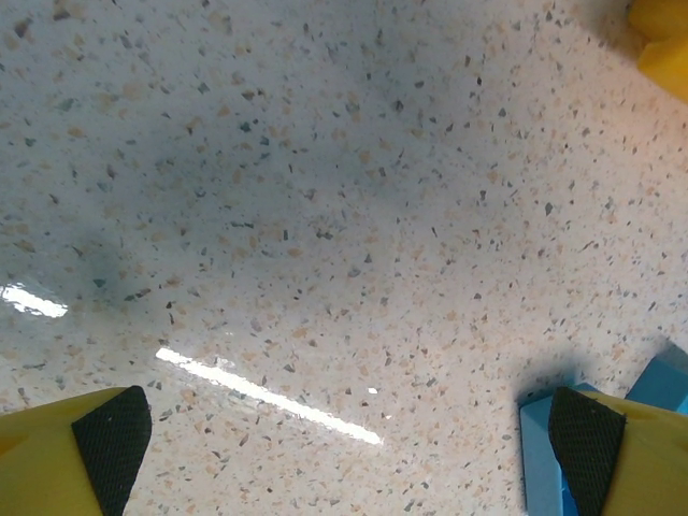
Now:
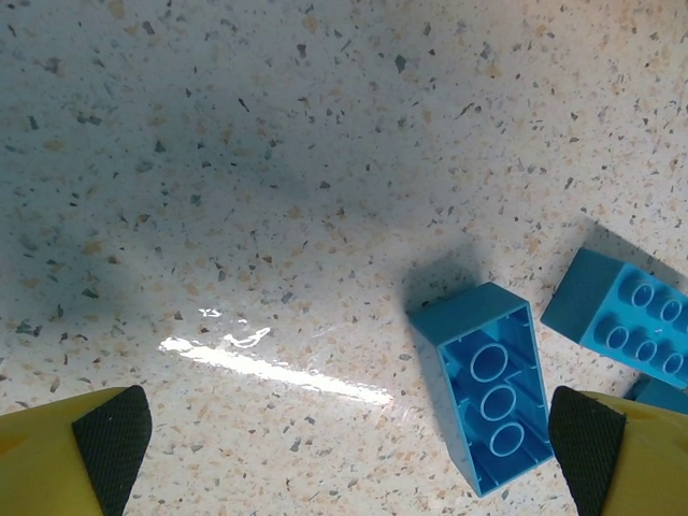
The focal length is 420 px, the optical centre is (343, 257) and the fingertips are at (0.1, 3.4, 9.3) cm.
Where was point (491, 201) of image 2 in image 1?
[593, 317]
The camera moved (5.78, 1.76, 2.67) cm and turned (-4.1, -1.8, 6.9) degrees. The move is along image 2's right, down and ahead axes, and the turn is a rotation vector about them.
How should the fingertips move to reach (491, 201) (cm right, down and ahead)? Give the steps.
Same point in image 1: (593, 317)
Lens distortion: small
With the camera's turn undone = (593, 317) rotated by (4.1, 1.8, -6.9) degrees = (614, 256)
Shift in x = 614 - 491 = 123 px
Pixels from centre = 614 - 343 = 271 px
Depth = (focal length · move right - pixels from centre · move ahead) / shift = (420 · 5.78 - 271 · 2.67) / 123 = (2427.6 - 723.57) / 123 = 1704.03 / 123 = 13.9 cm
Right of the camera = (x - centre x) · depth / focal length = (491 - 343) · 13.9 / 420 = 4.9 cm
Down from the camera = (y - centre y) · depth / focal length = (201 - 257) · 13.9 / 420 = -1.9 cm
Offset = (right, down, depth) - fingertips = (4.9, -1.9, 13.9) - (0.1, 3.4, 9.3) = (4.8, -5.3, 4.6) cm
Between the fingers? no
